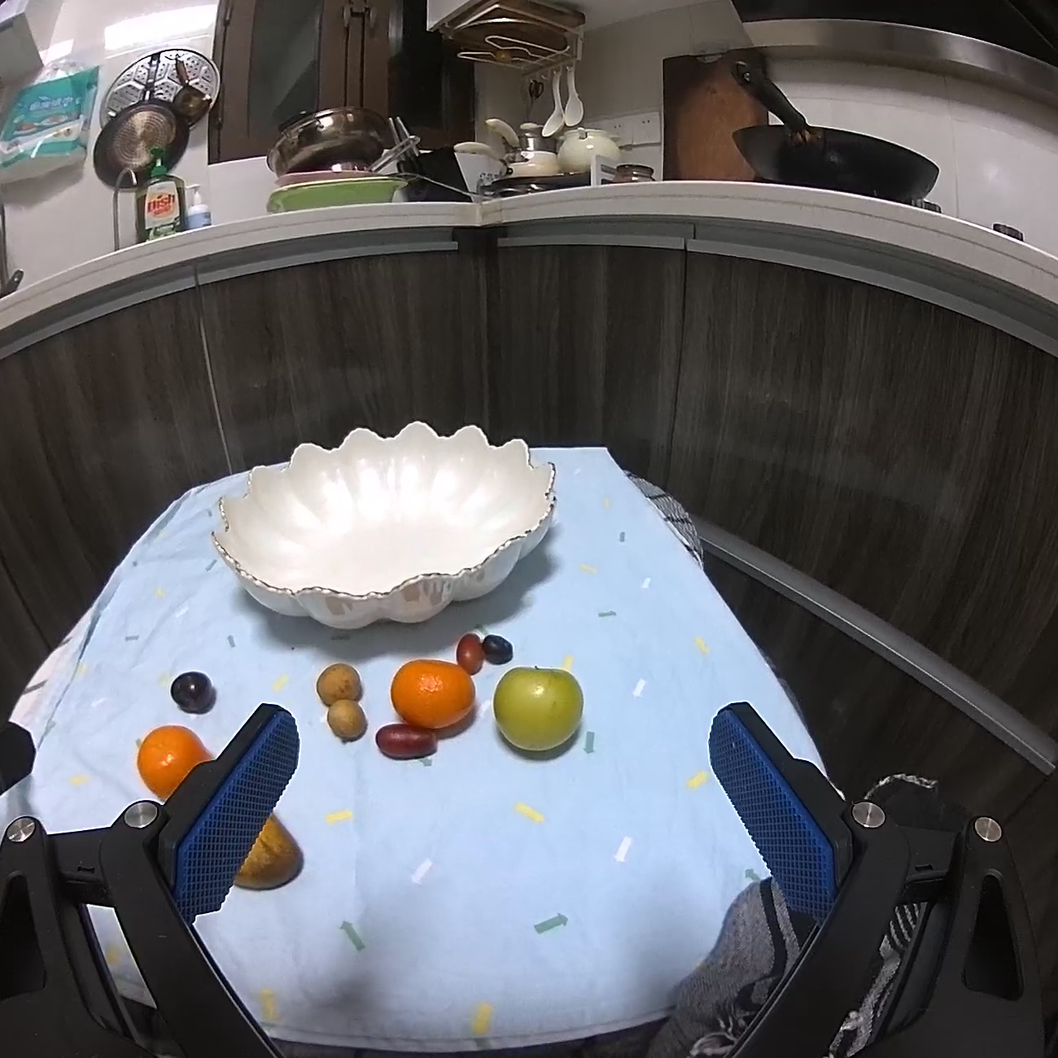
**Question:** If the image were rotated by two quarter turns, would the dark berry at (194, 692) sit on the left or right?
**Answer:** Right

**Question:** Which side edge of the image, right or left, would the dark berry reach first if pushed sideways along the shortest route out?
**Answer:** Left

